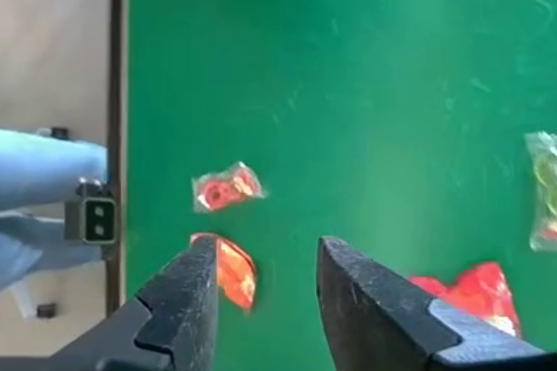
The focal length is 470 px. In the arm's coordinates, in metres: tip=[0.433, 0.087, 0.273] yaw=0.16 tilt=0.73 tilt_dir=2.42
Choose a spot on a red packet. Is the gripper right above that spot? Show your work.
Red packet: pixel (234, 260)
Where the gripper would land: (430, 266)
Offset right in the image ~ -0.154 m
Offset up in the image ~ 0.007 m
Image right, in the arm's axes = (cos(yaw), sin(yaw)) = (cos(0.16), sin(0.16)) = (0.987, 0.159)
Image up, in the arm's axes = (-sin(yaw), cos(yaw)) = (-0.159, 0.987)
Move = offset right * image right + offset up * image up = -0.154 * (0.987, 0.159) + 0.007 * (-0.159, 0.987) = (-0.153, -0.018) m
Target = tip + move = (0.433, 0.087) + (-0.153, -0.018) = (0.280, 0.069) m
Distance to move = sqrt((-0.153)**2 + (-0.018)**2) = 0.154 m
Lined up (within 0.02 m)? 0.154 >= 0.02, so no
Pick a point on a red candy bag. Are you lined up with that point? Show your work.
Red candy bag: pixel (479, 294)
Where the gripper would land: (430, 266)
Offset right in the image ~ 0.031 m
Offset up in the image ~ -0.018 m
Image right, in the arm's axes = (cos(yaw), sin(yaw)) = (cos(0.16), sin(0.16)) = (0.987, 0.159)
Image up, in the arm's axes = (-sin(yaw), cos(yaw)) = (-0.159, 0.987)
Move = offset right * image right + offset up * image up = 0.031 * (0.987, 0.159) + (-0.018) * (-0.159, 0.987) = (0.033, -0.013) m
Target = tip + move = (0.433, 0.087) + (0.033, -0.013) = (0.466, 0.074) m
Distance to move = sqrt(0.033**2 + (-0.013)**2) = 0.035 m
Lined up (within 0.02 m)? 0.035 >= 0.02, so no
